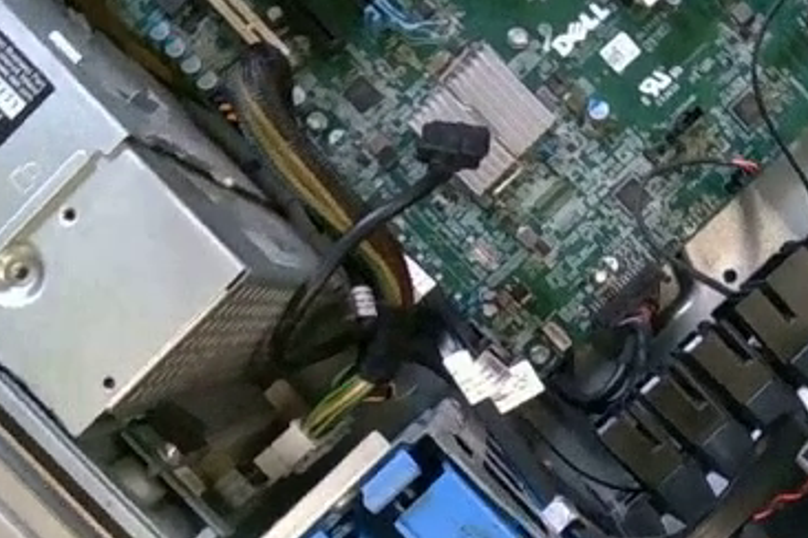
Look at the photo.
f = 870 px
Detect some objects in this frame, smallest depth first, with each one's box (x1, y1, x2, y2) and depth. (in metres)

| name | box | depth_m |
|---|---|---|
| black cable connector | [355, 306, 413, 386] | 0.301 |
| black cable connector | [417, 121, 492, 174] | 0.301 |

